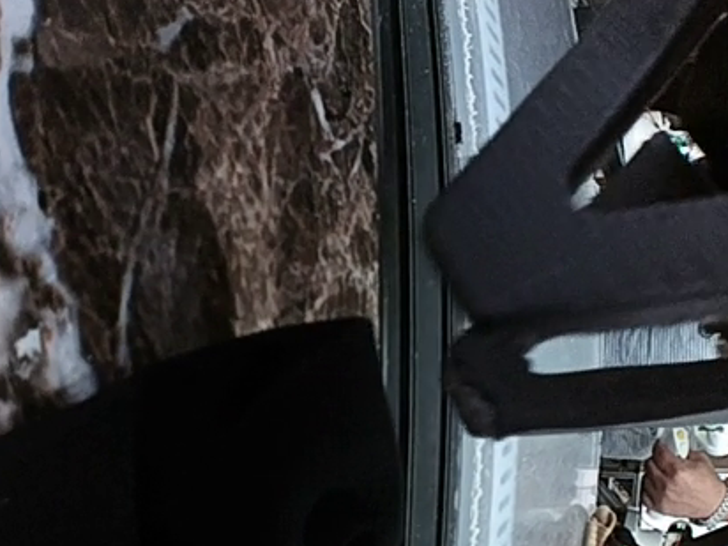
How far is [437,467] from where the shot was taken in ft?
0.569

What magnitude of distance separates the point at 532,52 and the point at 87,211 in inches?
12.84

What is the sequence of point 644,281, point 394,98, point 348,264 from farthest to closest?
point 394,98 > point 348,264 > point 644,281

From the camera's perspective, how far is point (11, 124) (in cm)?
6.1

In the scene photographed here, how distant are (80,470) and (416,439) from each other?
0.356 ft

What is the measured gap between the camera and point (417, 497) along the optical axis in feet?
0.529

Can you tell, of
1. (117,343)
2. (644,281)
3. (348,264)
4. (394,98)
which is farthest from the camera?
(394,98)

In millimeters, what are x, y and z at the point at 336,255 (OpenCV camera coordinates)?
(-6, -4, 126)

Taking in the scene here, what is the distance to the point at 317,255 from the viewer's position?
0.120 m

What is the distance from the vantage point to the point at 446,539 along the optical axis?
0.596 feet

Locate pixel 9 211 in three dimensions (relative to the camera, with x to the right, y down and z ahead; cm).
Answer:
(-4.0, -0.8, 6.1)

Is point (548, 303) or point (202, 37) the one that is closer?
point (548, 303)

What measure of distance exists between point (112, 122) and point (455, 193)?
4.7 centimetres

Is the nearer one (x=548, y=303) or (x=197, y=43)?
(x=548, y=303)

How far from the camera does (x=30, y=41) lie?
0.207 ft

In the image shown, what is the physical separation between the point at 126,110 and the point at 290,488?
0.055m

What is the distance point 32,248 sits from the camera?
0.208 ft

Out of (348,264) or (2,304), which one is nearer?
(2,304)

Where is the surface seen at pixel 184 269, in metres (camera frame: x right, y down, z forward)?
(-0.026, -0.001, 0.087)

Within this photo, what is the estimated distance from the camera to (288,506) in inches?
2.85

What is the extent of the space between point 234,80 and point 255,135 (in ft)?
0.034

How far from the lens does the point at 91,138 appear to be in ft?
0.235
